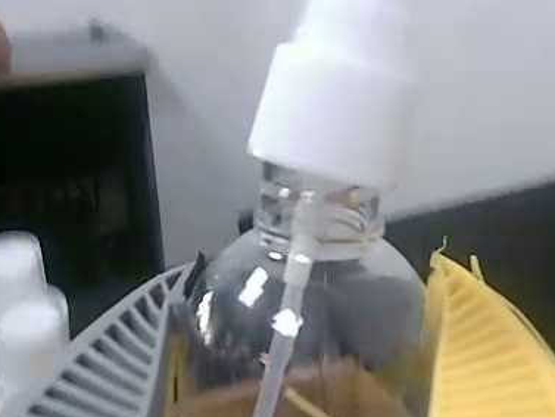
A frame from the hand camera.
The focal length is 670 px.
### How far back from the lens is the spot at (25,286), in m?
Depth: 0.196 m.

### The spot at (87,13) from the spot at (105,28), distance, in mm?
roughly 59 mm

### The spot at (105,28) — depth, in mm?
The camera is 1800 mm from the spot at (105,28).

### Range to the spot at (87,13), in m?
1.767 m.

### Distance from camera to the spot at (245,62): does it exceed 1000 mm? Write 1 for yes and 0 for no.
1

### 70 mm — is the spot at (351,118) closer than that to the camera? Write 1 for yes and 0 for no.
0

